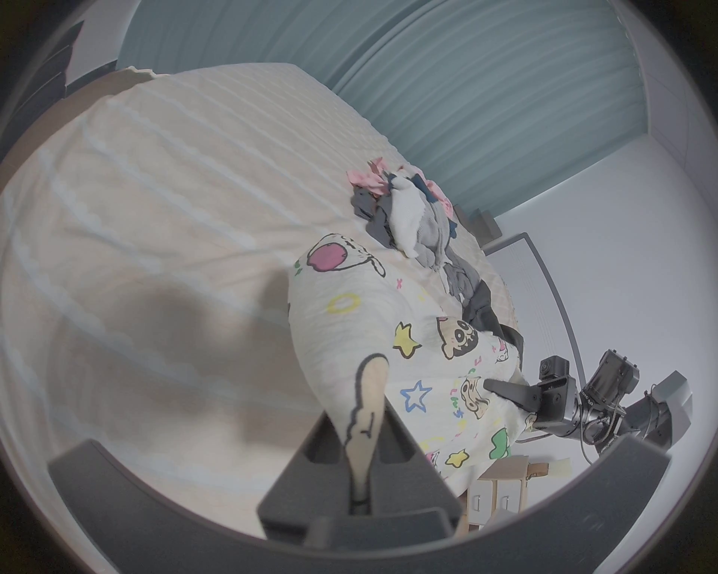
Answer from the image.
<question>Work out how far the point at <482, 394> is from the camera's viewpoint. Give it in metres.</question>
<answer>0.157 m</answer>
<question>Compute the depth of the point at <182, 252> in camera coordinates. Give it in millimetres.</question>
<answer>142 mm</answer>
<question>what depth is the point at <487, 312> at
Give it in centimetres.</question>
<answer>57.4 cm</answer>
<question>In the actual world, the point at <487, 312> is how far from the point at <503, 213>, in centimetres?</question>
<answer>156.5 cm</answer>
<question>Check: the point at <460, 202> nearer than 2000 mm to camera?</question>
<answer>yes</answer>
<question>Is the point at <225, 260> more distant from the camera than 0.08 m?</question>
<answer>yes</answer>
